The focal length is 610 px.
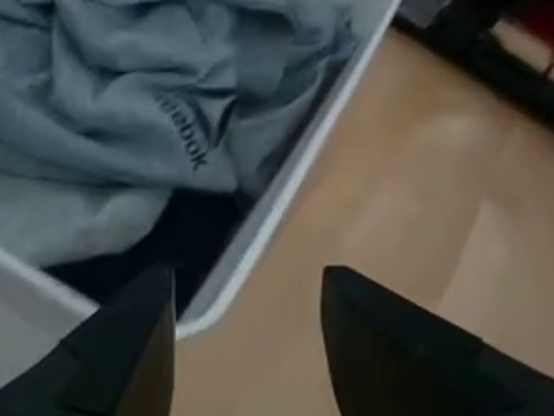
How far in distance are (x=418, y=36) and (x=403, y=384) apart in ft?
2.32

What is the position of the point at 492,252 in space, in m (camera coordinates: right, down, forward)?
(0.182, 0.038, 0.555)

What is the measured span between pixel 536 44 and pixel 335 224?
474 mm

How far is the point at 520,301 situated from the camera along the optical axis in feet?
1.74

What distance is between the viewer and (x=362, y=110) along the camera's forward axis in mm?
604

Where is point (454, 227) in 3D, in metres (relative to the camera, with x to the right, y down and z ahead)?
(0.150, 0.017, 0.555)

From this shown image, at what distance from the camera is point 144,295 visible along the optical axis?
3.57 inches

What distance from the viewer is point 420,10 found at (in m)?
0.75

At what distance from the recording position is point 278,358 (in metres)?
0.40

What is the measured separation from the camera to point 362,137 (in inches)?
22.80

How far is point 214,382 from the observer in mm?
374

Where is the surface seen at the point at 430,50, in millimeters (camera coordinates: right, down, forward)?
(173, -183, 729)

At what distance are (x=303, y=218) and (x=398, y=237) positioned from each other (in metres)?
0.09

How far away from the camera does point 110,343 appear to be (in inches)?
2.90

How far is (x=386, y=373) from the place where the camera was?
83mm
